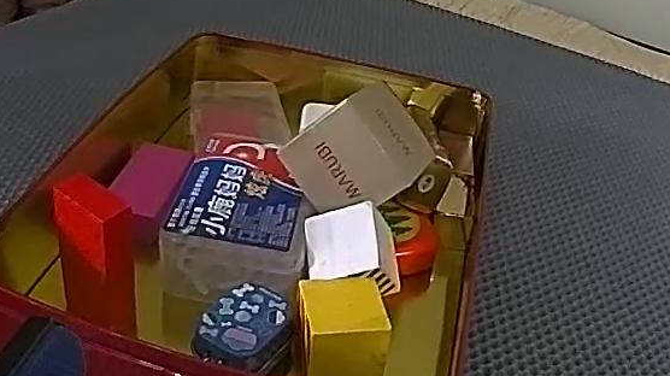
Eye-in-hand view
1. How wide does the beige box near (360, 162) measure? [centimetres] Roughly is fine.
Roughly 6cm.
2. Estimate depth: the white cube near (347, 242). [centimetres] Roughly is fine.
Roughly 30cm.
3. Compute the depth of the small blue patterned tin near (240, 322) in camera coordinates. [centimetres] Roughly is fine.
Roughly 28cm.
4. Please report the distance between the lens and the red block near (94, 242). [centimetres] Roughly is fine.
Roughly 26cm.
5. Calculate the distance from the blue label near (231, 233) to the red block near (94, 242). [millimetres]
Roughly 60mm.
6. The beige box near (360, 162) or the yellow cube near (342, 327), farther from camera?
The beige box.
